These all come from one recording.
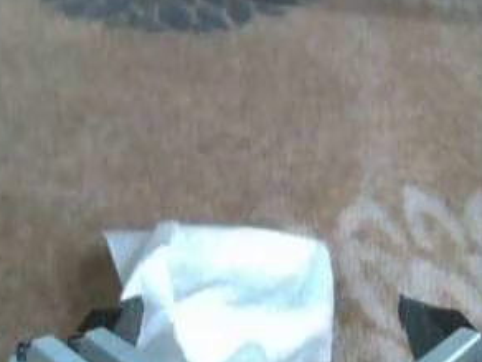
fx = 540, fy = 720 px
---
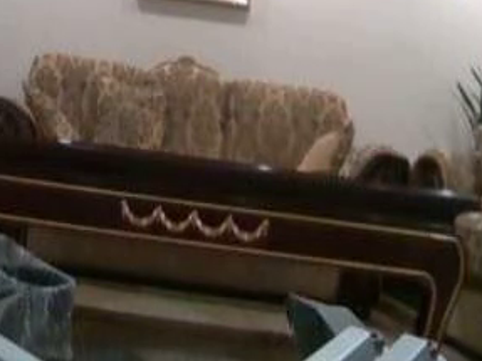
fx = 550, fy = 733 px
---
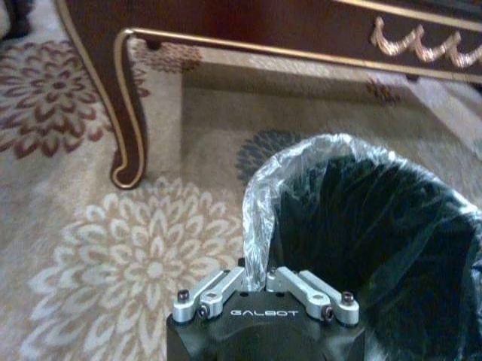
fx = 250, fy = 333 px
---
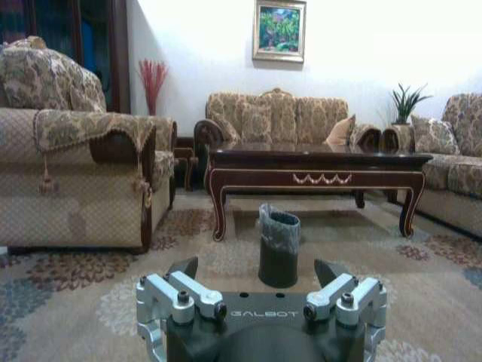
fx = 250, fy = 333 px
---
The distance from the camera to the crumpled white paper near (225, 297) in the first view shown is 24.7 cm.
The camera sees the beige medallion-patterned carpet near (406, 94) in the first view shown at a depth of 43.2 cm.
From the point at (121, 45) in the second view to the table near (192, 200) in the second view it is 218.0 cm.
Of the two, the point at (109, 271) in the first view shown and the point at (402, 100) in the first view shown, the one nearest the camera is the point at (109, 271) in the first view shown.
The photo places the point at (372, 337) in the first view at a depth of 26.4 cm.
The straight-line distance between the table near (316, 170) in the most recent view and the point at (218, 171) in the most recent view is 72.0 cm.
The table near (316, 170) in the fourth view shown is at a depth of 178.4 cm.
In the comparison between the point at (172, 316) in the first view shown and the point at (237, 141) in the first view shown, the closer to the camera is the point at (172, 316) in the first view shown.
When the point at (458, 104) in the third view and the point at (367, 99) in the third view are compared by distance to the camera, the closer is the point at (367, 99) in the third view.
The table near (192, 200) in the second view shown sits 166.9 cm from the camera.
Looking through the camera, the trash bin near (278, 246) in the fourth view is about 126.8 cm away.
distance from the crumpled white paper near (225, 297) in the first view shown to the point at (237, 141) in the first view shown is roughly 14.0 cm
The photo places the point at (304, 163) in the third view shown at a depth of 22.6 cm.
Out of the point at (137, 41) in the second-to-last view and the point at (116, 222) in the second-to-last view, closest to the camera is the point at (116, 222) in the second-to-last view.
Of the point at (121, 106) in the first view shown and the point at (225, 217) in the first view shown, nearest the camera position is the point at (225, 217) in the first view shown.
